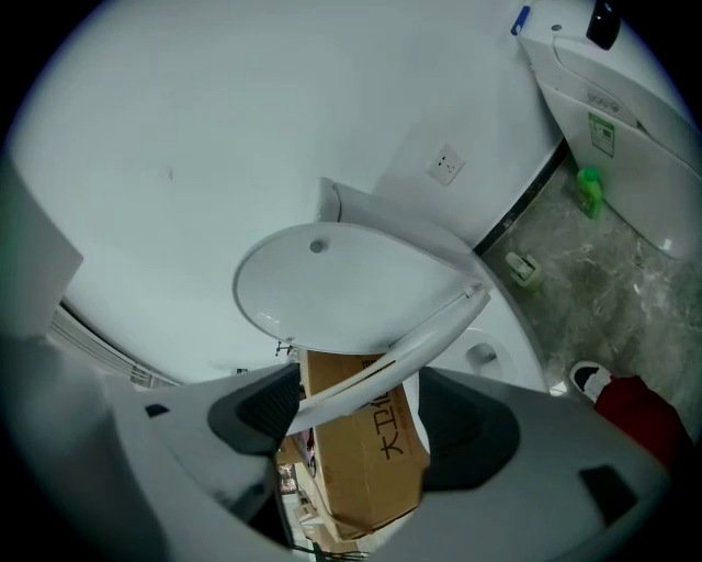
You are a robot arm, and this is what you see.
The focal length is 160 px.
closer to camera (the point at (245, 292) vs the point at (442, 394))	point at (442, 394)
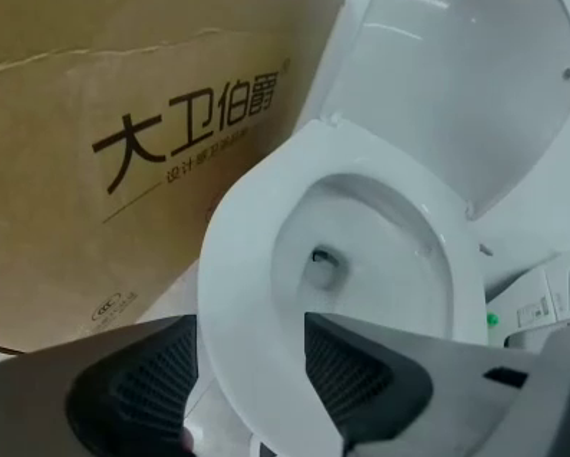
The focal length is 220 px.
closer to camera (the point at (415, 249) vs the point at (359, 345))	point at (359, 345)
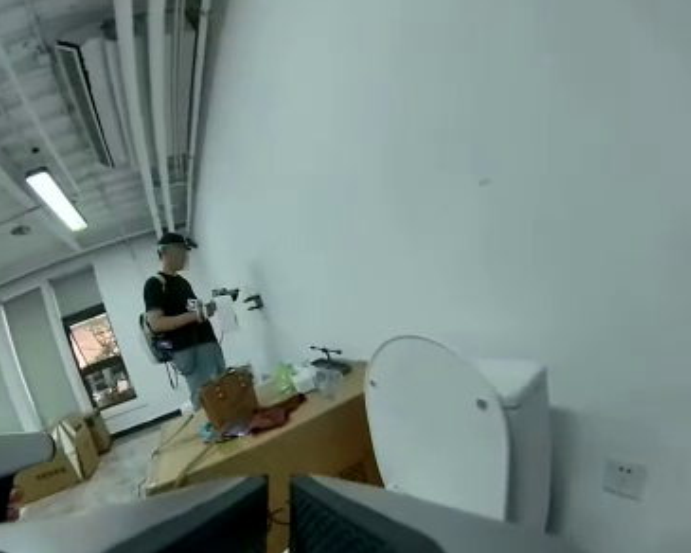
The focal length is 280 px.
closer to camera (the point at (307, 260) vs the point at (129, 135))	point at (307, 260)
